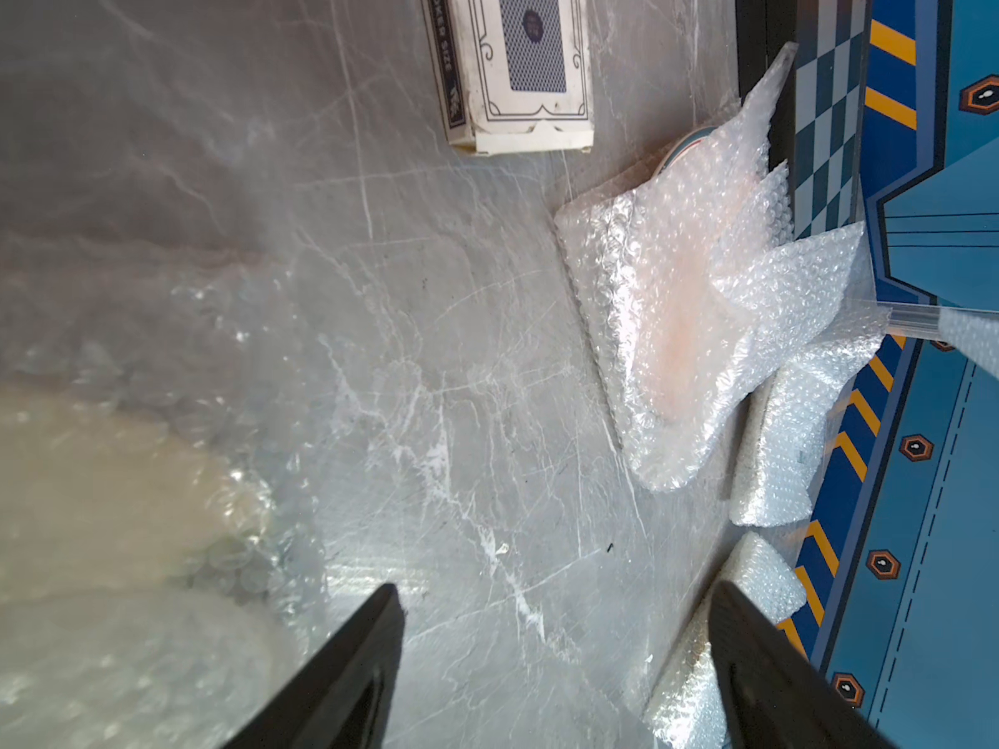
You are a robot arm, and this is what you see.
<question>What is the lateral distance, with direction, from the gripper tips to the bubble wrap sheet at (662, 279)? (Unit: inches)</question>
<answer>From here, 2 inches right.</answer>
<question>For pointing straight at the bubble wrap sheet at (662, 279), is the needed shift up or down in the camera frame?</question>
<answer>I'd say up.</answer>
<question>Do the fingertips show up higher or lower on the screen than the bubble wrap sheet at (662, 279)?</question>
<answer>The fingertips are lower in the picture.</answer>
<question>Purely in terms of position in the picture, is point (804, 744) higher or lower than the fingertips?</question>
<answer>In the picture, point (804, 744) appears lower than the fingertips.</answer>
